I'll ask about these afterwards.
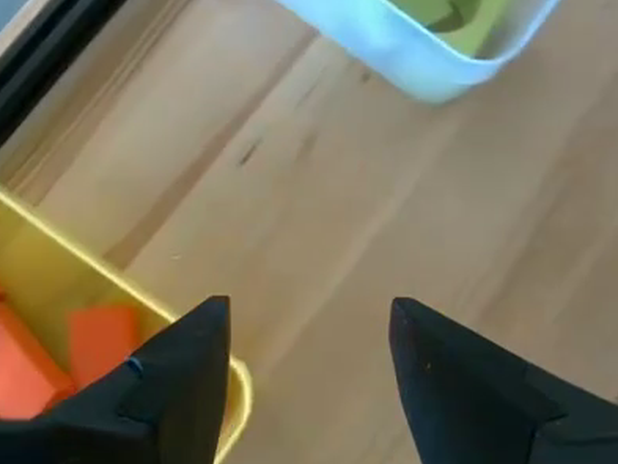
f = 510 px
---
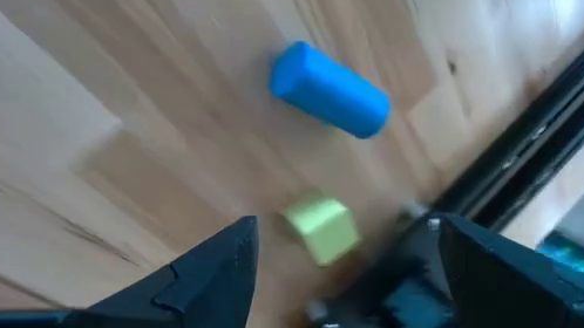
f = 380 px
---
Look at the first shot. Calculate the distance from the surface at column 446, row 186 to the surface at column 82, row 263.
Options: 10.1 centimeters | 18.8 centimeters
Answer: 18.8 centimeters
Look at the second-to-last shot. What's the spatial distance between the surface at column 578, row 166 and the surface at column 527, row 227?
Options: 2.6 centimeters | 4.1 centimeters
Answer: 4.1 centimeters
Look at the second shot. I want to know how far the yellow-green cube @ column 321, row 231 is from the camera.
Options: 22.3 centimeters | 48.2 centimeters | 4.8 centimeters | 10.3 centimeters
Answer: 22.3 centimeters
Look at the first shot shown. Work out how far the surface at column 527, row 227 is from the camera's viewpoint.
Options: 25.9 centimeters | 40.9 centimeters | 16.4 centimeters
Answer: 25.9 centimeters
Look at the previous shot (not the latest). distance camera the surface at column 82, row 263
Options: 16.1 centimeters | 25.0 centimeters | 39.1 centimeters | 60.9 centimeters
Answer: 25.0 centimeters
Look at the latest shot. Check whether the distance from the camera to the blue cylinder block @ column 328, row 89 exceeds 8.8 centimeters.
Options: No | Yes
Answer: Yes
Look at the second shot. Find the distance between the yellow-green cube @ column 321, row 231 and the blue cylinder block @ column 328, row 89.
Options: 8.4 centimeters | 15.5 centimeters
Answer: 8.4 centimeters
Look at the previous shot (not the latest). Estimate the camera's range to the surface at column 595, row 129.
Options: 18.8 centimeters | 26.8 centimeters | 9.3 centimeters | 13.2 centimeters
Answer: 26.8 centimeters
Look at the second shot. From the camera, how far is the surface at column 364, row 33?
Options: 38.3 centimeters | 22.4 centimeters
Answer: 22.4 centimeters
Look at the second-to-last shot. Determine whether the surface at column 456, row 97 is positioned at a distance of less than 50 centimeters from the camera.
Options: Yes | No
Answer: Yes
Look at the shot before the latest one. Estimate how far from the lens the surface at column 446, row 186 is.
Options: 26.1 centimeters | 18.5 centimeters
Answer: 26.1 centimeters
